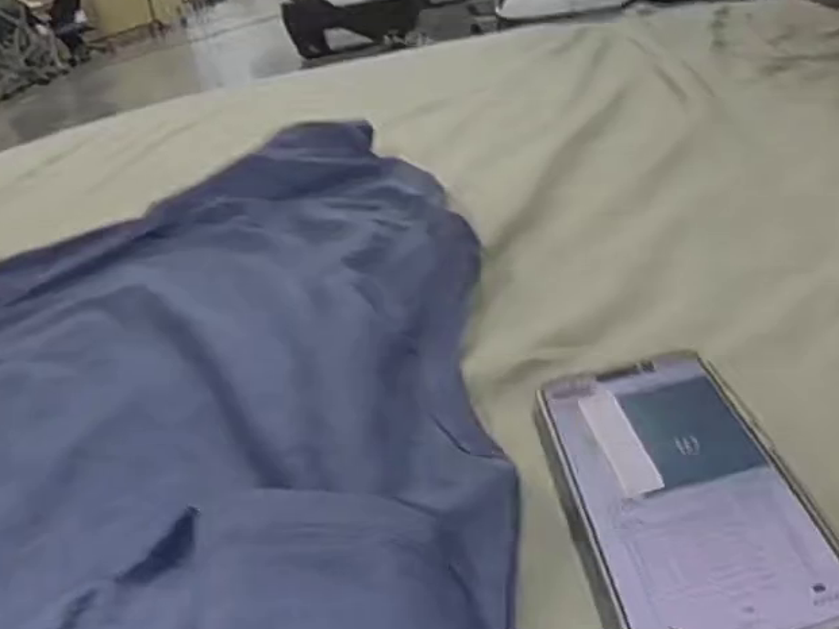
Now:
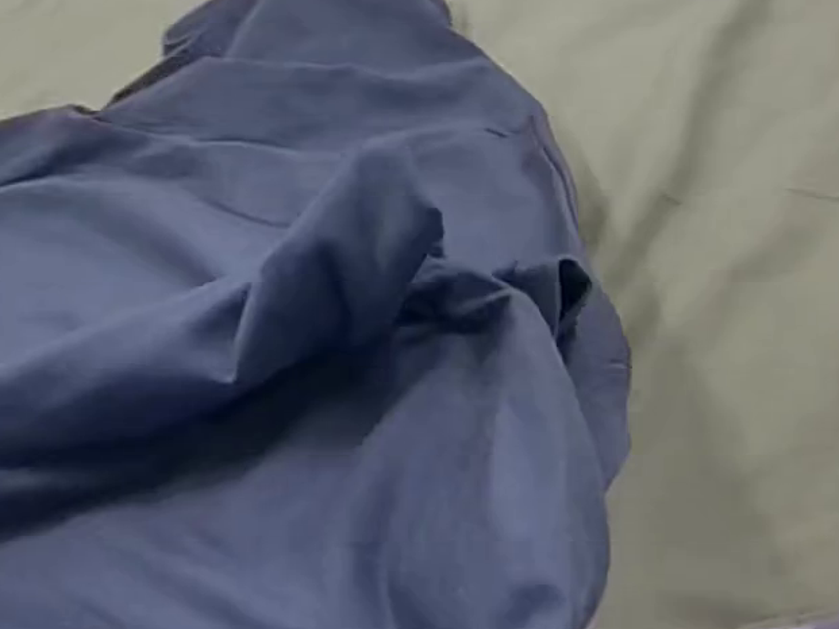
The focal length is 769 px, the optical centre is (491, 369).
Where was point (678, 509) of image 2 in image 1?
[513, 349]
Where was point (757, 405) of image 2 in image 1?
[564, 304]
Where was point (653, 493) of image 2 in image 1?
[499, 345]
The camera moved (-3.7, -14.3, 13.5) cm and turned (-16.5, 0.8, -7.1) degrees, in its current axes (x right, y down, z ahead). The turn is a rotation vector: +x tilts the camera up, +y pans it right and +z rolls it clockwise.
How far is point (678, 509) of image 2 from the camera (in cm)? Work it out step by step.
Same point in image 1: (513, 349)
Lens distortion: small
Without the rotation = (513, 349) rotated by (16.5, -0.8, 7.1) degrees = (520, 122)
Shift in y = 122 - 509 = -387 px
Pixels from centre = 122 - 369 = -247 px
Depth = (focal length * move down - pixels from centre * move ahead) / shift = (769 * (-14.3) - (-247) * 13.5) / (-387) = (-10996.7 - (-3334.5)) / (-387) = -7662.2 / (-387) = 19.8 cm
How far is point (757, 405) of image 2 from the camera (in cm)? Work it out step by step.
Same point in image 1: (564, 304)
Lens distortion: too large to triangulate
Estimated depth ≈ 21.6 cm
